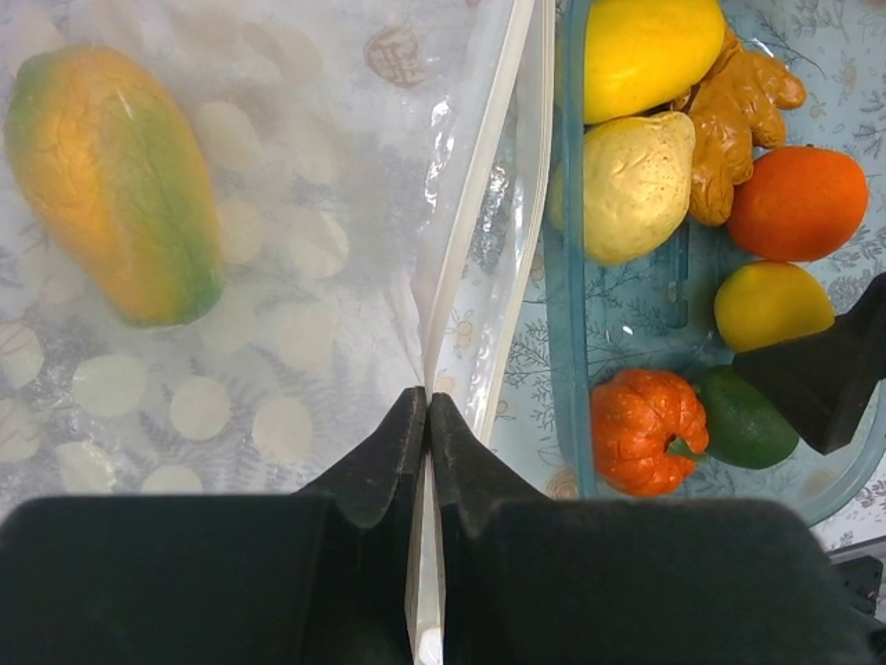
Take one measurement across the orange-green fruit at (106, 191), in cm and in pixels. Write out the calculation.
Real span: about 6.2 cm
Edges: (45, 222), (197, 146)
Apparent span = sqrt((197 - 45)^2 + (222 - 146)^2) = 170 px
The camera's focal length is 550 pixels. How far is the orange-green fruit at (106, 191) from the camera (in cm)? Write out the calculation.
Depth = focal length * real span / apparent span = 550 * 6.2 / 170 = 20.1 cm
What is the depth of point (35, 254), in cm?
24.9
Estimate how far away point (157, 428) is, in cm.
28.1
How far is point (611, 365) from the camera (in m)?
0.37
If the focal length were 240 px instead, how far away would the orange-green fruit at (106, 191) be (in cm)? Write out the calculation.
Depth = focal length * real span / apparent span = 240 * 6.2 / 170 = 8.8 cm
